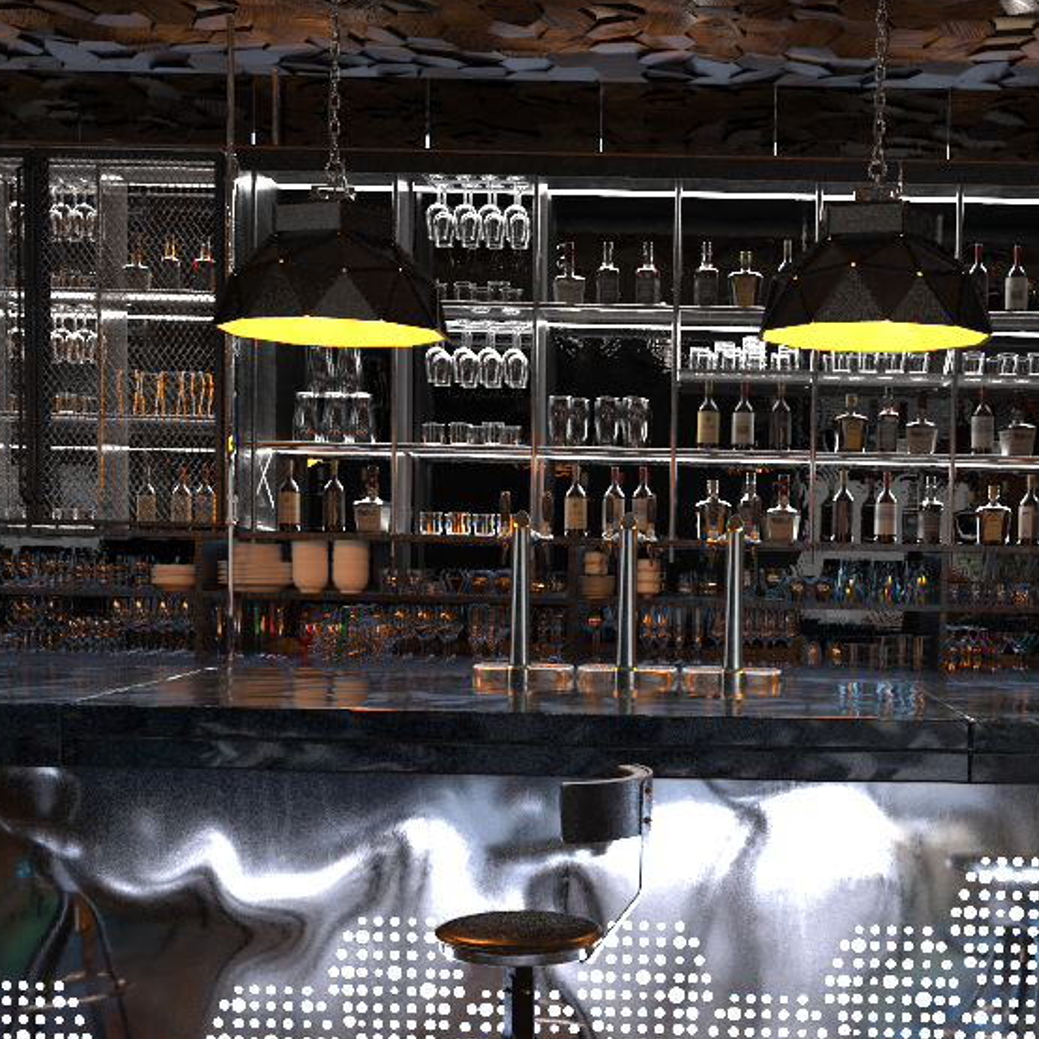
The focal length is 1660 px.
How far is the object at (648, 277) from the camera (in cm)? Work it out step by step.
Opposite edges: (645, 241), (648, 306)
Physical size ~ 26.4 cm
Size in the image = sqrt((648 - 645)**2 + (306 - 241)**2) = 65 px
Distance = focal length * physical size / size in the image = 1660 * 26.4 / 65 = 674.2 cm
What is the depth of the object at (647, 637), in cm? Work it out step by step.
Opposite edges: (649, 606), (648, 661)
Physical size ~ 22.3 cm
Size in the image = sqrt((649 - 648)**2 + (661 - 606)**2) = 55 px
Distance = focal length * physical size / size in the image = 1660 * 22.3 / 55 = 673.1 cm
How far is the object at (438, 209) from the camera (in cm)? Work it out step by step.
Opposite edges: (439, 178), (439, 248)
Physical size ~ 27.9 cm
Size in the image = 248 - 178 = 70 px
Distance = focal length * physical size / size in the image = 1660 * 27.9 / 70 = 661.6 cm
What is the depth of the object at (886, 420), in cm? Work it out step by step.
Opposite edges: (888, 387), (888, 453)
Physical size ~ 27.5 cm
Size in the image = 453 - 387 = 66 px
Distance = focal length * physical size / size in the image = 1660 * 27.5 / 66 = 691.7 cm
